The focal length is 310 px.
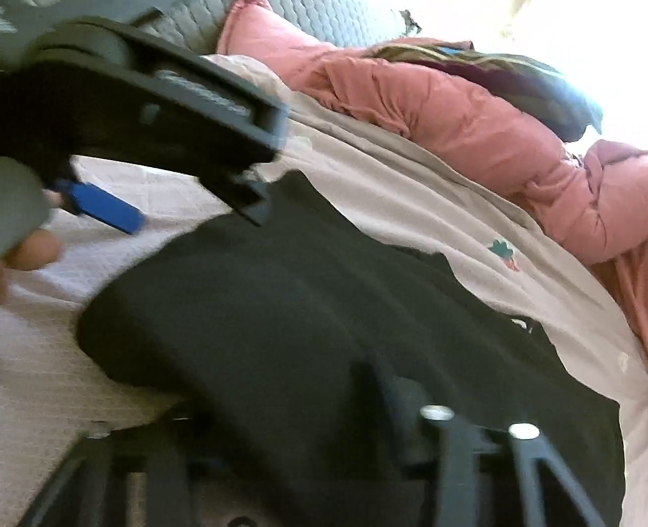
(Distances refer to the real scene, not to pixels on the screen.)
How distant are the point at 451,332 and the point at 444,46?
25.97 inches

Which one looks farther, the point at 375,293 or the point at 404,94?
the point at 404,94

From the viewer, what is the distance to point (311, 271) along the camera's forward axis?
0.573ft

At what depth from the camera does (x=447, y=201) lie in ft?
1.265

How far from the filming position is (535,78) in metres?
0.391

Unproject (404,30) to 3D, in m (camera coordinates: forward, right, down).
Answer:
(1.298, 0.466, -1.309)

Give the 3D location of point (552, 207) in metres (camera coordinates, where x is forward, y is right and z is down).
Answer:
(0.383, 0.368, -0.095)

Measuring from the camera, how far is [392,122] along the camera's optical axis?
0.440 metres

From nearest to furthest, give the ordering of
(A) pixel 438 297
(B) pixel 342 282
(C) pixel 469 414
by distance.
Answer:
(C) pixel 469 414 < (B) pixel 342 282 < (A) pixel 438 297

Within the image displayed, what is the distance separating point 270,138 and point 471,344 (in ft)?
0.568

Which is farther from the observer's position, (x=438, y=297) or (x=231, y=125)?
(x=438, y=297)

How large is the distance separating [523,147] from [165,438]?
0.544m

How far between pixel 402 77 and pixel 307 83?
17.9 cm

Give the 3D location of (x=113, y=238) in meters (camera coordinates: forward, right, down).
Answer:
(0.163, -0.136, -0.018)

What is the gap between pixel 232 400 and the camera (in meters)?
0.081

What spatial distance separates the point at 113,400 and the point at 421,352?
152 millimetres

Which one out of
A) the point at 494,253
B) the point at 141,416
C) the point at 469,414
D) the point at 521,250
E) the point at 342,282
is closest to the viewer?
the point at 141,416

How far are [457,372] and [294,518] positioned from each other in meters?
0.124

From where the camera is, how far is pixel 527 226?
40.7 cm

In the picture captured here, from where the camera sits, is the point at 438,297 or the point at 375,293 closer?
the point at 375,293

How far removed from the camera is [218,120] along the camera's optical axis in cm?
7.5

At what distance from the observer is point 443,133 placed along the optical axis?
43.0 centimetres

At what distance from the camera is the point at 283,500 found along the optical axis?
0.241 feet
